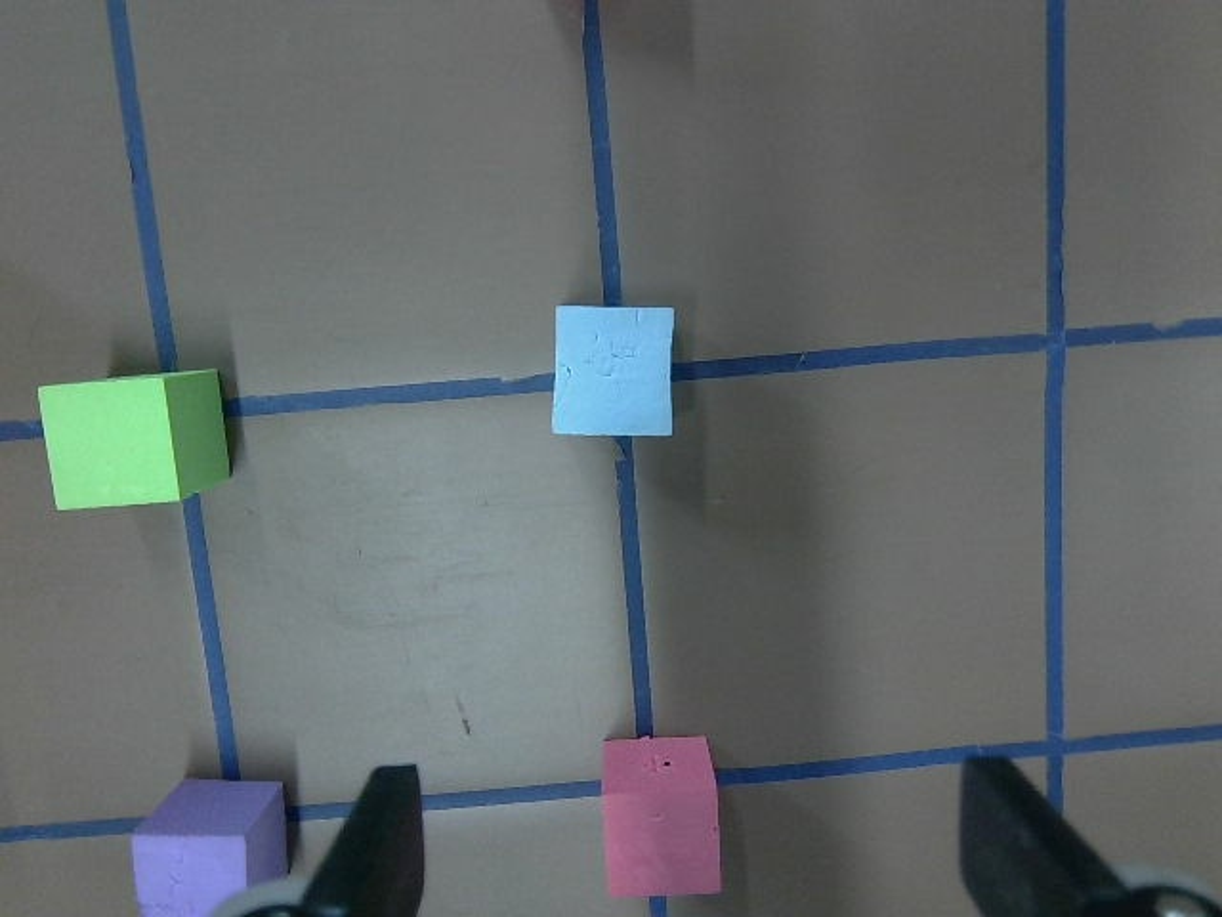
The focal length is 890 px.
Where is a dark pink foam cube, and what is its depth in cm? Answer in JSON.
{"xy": [663, 816], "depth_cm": 46.6}
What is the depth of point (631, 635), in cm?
50.3
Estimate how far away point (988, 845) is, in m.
0.134
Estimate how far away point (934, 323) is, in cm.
48.0
